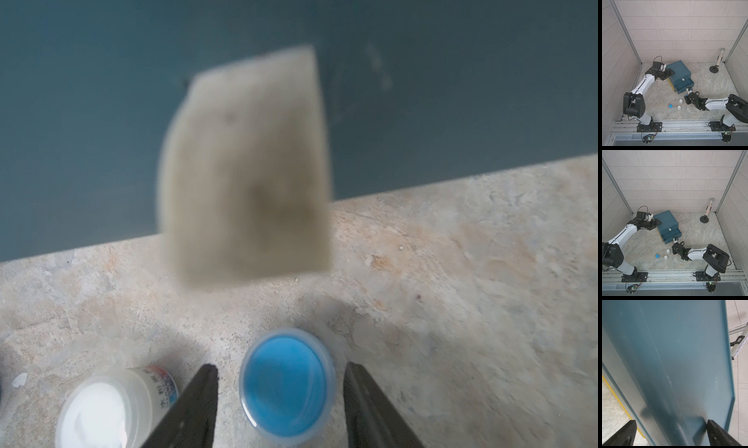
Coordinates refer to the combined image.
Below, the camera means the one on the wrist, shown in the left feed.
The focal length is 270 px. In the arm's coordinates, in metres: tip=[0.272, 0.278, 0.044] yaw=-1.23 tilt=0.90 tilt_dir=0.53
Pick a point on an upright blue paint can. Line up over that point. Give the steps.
Upright blue paint can: pixel (287, 388)
Going straight down, the gripper lands at: (284, 371)
Offset right in the image: about 0.001 m
Offset up in the image: about -0.005 m
Image right, in the arm's axes = (cos(yaw), sin(yaw)) = (cos(-1.23), sin(-1.23)) = (0.334, -0.942)
Image up, in the arm's axes = (-sin(yaw), cos(yaw)) = (0.942, 0.334)
Move = offset right * image right + offset up * image up = 0.001 * (0.334, -0.942) + (-0.005) * (0.942, 0.334) = (-0.004, -0.003) m
New position = tip + move = (0.272, 0.278) + (-0.004, -0.003) = (0.268, 0.275) m
Length of the move = sqrt((-0.004)^2 + (-0.003)^2) = 0.005 m
Lined up to begin with (within 0.02 m)? 0.005 < 0.02, so yes
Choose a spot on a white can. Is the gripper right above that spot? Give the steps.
White can: pixel (103, 413)
Going straight down, the gripper lands at: (284, 371)
Offset right in the image: about -0.069 m
Offset up in the image: about -0.015 m
Image right, in the arm's axes = (cos(yaw), sin(yaw)) = (cos(-1.23), sin(-1.23)) = (0.334, -0.942)
Image up, in the arm's axes = (-sin(yaw), cos(yaw)) = (0.942, 0.334)
Move = offset right * image right + offset up * image up = -0.069 * (0.334, -0.942) + (-0.015) * (0.942, 0.334) = (-0.037, 0.060) m
New position = tip + move = (0.272, 0.278) + (-0.037, 0.060) = (0.235, 0.338) m
Length of the move = sqrt((-0.037)^2 + 0.060^2) = 0.070 m
Lined up (within 0.02 m)? 0.070 >= 0.02, so no
